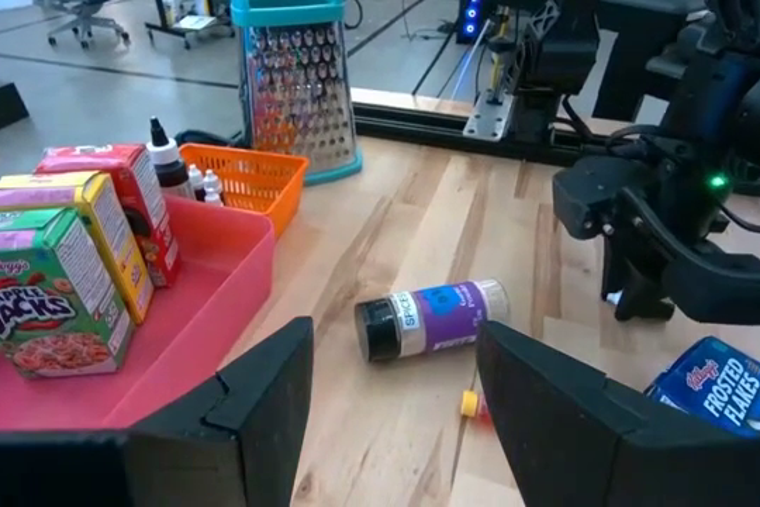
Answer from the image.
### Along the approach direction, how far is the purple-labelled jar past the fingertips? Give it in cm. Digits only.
19.7

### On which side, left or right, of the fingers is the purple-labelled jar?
right

